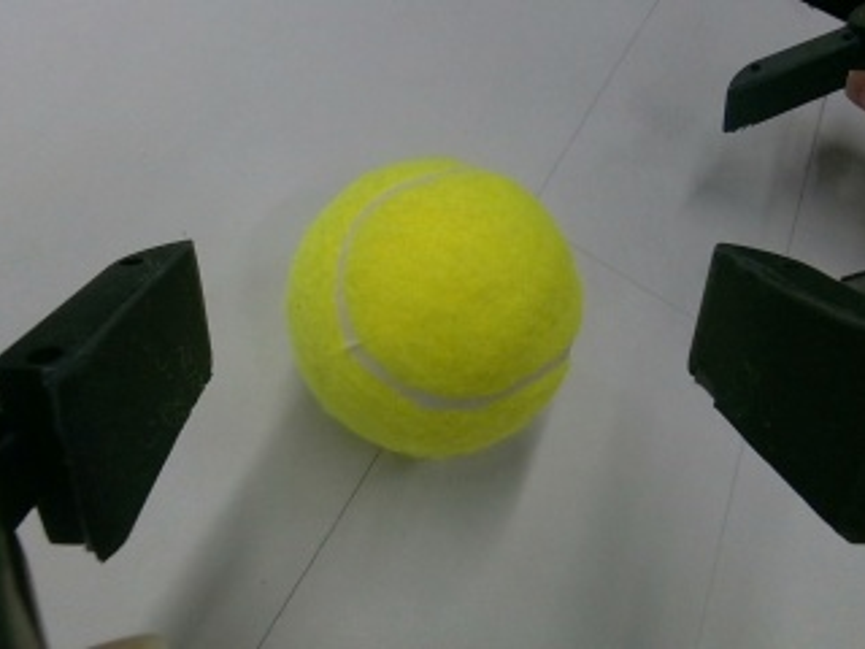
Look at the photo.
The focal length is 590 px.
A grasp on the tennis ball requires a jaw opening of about 6.0 cm.
